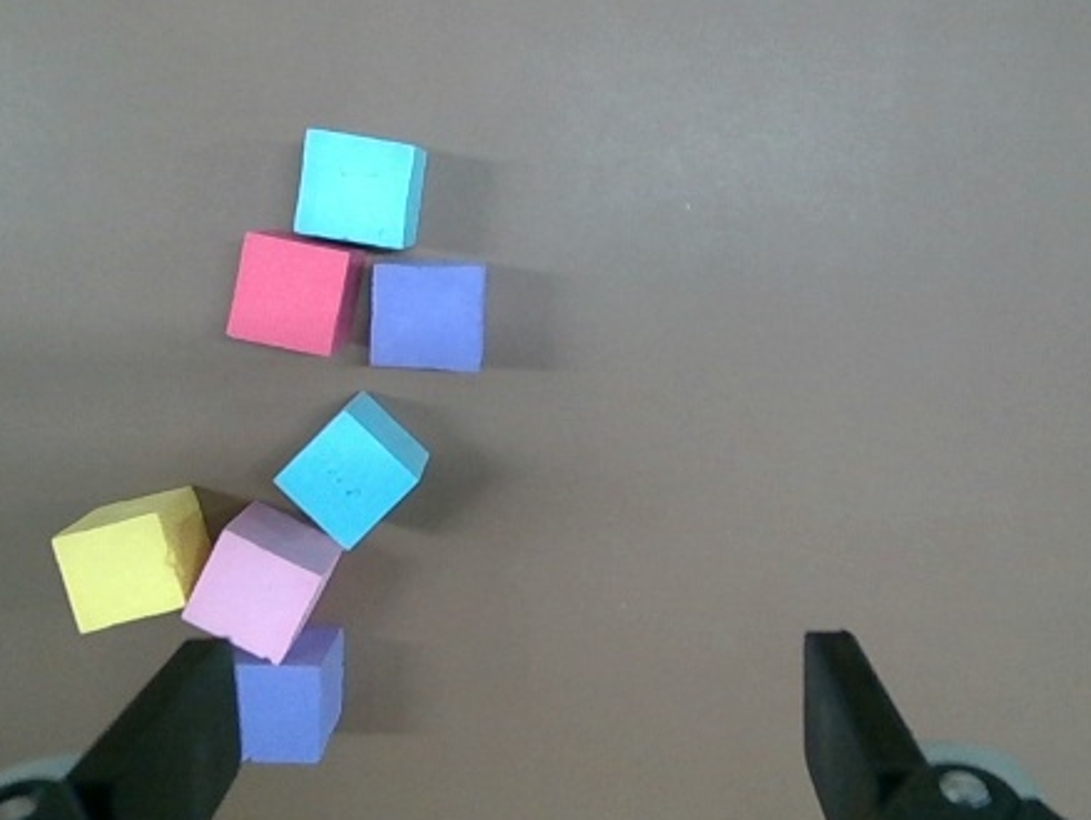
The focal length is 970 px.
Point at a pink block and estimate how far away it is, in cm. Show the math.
Location: (267, 572)
Edge pixels: (212, 555), (312, 605)
Size in pixels = sqrt((312 - 212)^2 + (605 - 555)^2) = 112 px
Real size ≈ 6.4 cm
Distance from the camera = focal length * real size / size in pixels = 970 * 6.4 / 112 = 55.4 cm
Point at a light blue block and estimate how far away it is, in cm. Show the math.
Location: (362, 185)
Edge pixels: (353, 242), (368, 138)
Size in pixels = sqrt((368 - 353)^2 + (242 - 138)^2) = 105 px
Real size ≈ 5.8 cm
Distance from the camera = focal length * real size / size in pixels = 970 * 5.8 / 105 = 53.6 cm
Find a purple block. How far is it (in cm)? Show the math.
Location: (290, 704)
Edge pixels: (288, 654), (288, 761)
Size in pixels = 761 - 654 = 107 px
Real size ≈ 6.4 cm
Distance from the camera = focal length * real size / size in pixels = 970 * 6.4 / 107 = 58.0 cm
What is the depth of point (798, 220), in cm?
59.9
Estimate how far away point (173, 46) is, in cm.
58.0
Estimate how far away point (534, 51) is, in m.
0.586
